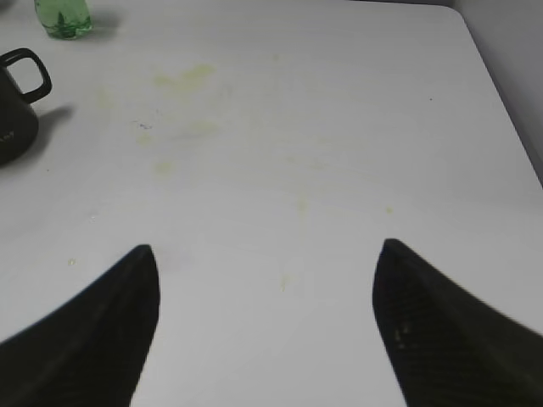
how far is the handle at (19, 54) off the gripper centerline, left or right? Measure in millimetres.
left: 224 mm
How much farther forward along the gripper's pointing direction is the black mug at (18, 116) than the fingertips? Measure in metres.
0.288 m
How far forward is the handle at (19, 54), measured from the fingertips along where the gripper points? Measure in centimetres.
30.9 cm
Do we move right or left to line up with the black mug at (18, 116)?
left
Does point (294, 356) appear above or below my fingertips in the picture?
below
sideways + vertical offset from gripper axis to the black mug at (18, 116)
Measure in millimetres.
left: 227 mm, down: 27 mm
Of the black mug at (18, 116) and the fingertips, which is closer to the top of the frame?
the black mug at (18, 116)
